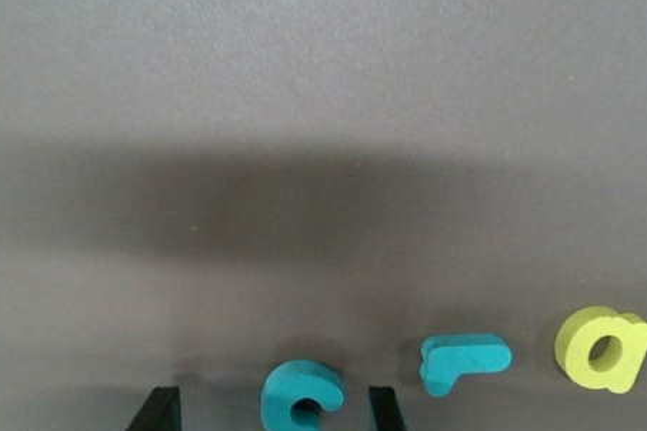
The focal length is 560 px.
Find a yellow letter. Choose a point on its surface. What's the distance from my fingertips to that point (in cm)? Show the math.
Where the fingertips would meet: at (272, 415), depth: about 16.4 cm
Yellow letter: at (627, 334), depth: about 16.4 cm
Ahead = object depth - fingertip depth = 16.4 - 16.4 = 0.0 cm
Right of the fingertips: about 10.6 cm
Down from the fingertips: about -2.4 cm
Straight-line distance = sqrt(ahead^2 + right^2 + down^2) = sqrt(0.0^2 + 10.6^2 + (-2.4)^2) = 10.9 cm
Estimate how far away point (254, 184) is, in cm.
15.1
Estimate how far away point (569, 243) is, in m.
0.16
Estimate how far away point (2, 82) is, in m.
0.14
